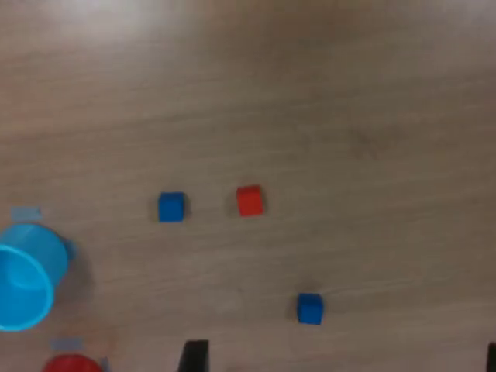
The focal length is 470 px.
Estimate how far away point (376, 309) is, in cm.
58.6
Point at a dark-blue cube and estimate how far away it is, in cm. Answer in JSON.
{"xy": [311, 302], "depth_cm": 56.0}
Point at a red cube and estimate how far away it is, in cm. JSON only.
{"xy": [250, 203], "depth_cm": 50.8}
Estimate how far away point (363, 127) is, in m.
0.510
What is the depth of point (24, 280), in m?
0.554
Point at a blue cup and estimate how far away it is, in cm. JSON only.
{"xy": [33, 253], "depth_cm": 47.9}
